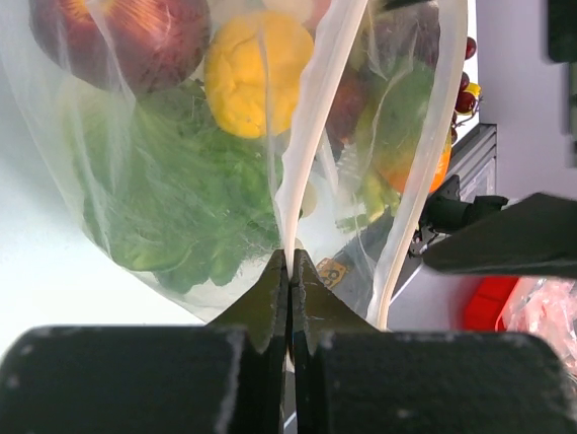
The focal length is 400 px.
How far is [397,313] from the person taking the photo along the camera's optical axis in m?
0.693

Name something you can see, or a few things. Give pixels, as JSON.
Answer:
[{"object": "lettuce", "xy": [180, 189]}, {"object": "zipper", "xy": [316, 118]}]

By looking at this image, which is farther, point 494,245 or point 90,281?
point 90,281

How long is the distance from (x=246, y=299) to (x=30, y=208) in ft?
0.818

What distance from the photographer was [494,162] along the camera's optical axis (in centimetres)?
86.4

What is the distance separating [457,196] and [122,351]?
758 millimetres

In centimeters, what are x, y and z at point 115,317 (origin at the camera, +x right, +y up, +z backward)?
(-14.5, -8.4, -34.2)

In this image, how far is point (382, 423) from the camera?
0.104 ft

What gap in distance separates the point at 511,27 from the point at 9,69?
32.59 inches

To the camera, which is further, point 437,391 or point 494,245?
point 494,245

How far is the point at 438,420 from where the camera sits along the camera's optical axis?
0.032m

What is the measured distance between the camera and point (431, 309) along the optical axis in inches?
31.05

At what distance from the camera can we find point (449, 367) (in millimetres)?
34

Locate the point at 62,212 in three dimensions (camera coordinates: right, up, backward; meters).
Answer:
(-0.166, 0.004, -0.296)

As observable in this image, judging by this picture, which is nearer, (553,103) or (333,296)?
(333,296)

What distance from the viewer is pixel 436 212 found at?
26.94 inches

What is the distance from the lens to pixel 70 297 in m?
0.312

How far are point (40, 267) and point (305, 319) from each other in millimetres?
276
